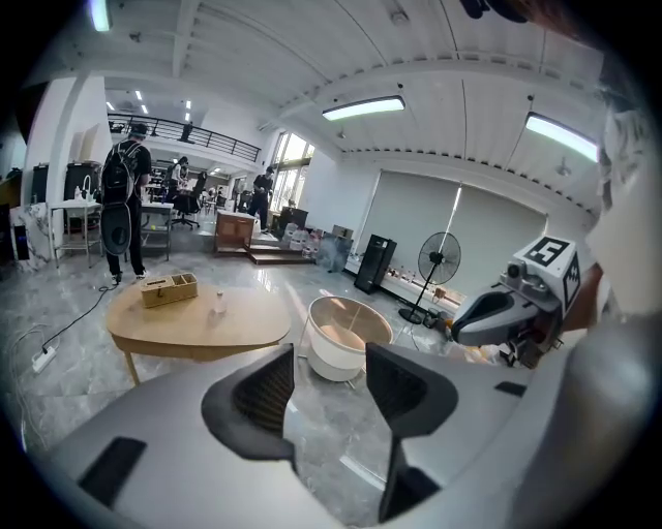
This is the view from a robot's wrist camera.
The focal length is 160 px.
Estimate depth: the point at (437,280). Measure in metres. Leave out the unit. 2.13
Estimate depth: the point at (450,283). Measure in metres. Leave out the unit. 2.51
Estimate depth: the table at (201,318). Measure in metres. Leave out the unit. 0.62
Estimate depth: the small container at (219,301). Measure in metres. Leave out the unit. 0.71
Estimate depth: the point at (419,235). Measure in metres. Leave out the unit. 2.85
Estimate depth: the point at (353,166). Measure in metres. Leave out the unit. 3.59
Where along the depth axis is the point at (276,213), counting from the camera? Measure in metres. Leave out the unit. 4.32
